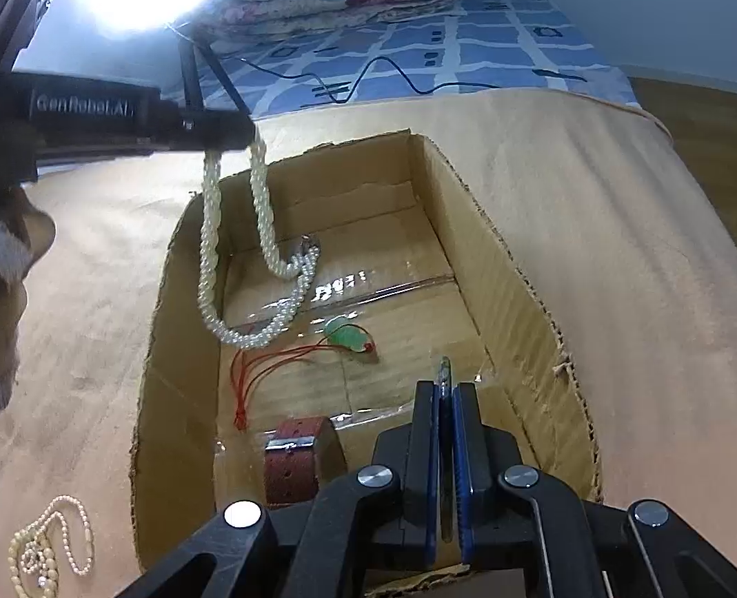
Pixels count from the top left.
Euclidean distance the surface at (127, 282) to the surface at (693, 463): 43.5 centimeters
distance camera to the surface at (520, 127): 38.2 centimeters
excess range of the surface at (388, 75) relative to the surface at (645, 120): 21.5 centimeters
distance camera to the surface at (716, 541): 12.3 centimeters
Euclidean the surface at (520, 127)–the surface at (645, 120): 16.8 centimeters
